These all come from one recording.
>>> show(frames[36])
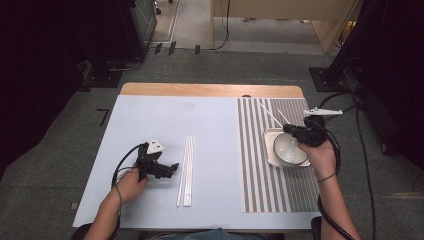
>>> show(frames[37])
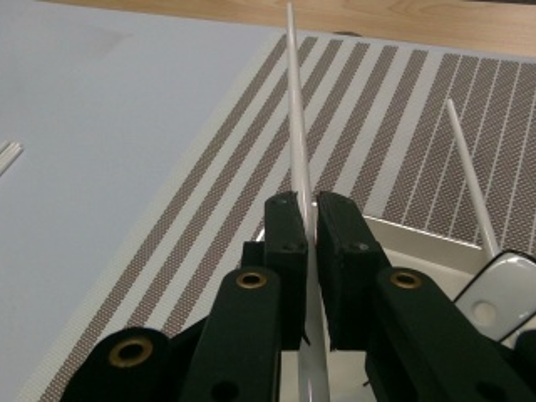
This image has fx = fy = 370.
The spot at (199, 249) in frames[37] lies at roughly 23 cm from the camera.
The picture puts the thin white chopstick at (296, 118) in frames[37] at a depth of 14 cm.
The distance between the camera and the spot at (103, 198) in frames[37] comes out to 27 cm.
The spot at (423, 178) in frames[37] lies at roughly 22 cm from the camera.
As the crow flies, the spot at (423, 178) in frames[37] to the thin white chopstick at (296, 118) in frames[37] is 12 cm.
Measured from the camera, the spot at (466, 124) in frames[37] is 23 cm away.
